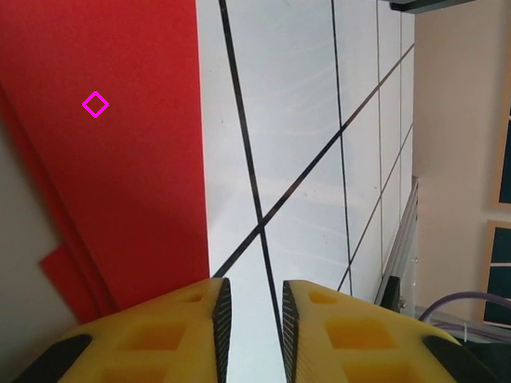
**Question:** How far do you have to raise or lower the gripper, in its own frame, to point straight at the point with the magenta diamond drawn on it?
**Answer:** up 2.0 inches

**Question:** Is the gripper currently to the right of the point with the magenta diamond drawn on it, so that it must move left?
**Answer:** yes

